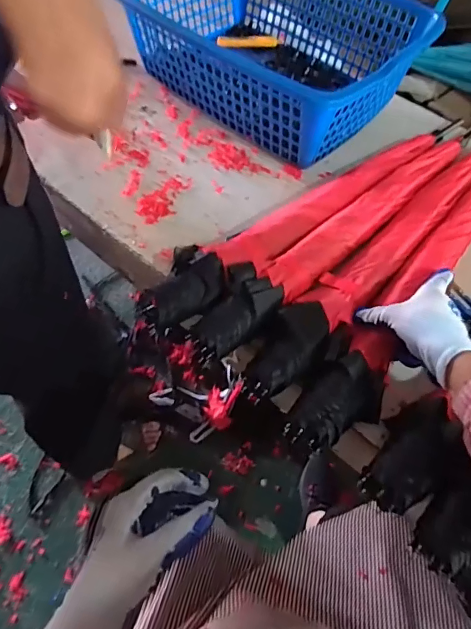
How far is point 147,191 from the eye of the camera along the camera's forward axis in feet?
2.170

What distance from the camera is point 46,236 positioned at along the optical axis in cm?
51.1

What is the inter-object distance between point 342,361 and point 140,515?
0.241 metres

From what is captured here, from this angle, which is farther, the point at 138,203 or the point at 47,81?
the point at 138,203

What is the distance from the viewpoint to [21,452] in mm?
1151

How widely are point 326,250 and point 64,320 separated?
1.283ft

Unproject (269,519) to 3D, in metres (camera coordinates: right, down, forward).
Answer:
(0.083, 0.486, 1.111)

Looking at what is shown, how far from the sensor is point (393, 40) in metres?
0.720

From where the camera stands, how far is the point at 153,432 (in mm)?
1179

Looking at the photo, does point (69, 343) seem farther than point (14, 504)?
No

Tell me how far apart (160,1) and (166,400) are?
0.922 metres

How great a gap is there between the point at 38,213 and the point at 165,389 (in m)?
0.822

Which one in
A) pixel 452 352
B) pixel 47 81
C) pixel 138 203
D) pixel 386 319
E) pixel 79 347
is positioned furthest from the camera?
pixel 79 347

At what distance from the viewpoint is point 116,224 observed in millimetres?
627

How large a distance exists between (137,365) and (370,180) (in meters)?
0.851

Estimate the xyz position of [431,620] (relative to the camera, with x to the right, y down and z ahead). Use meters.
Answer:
(0.237, 0.365, 0.560)

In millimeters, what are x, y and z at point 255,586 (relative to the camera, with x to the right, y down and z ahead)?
(26, 335, 585)

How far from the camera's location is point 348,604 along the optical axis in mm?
576

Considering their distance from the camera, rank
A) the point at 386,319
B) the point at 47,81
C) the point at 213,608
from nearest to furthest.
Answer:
1. the point at 47,81
2. the point at 386,319
3. the point at 213,608

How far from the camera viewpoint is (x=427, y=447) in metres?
0.446

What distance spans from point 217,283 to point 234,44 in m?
0.578

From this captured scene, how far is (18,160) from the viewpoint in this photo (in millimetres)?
453

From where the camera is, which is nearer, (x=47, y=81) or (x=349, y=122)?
(x=47, y=81)
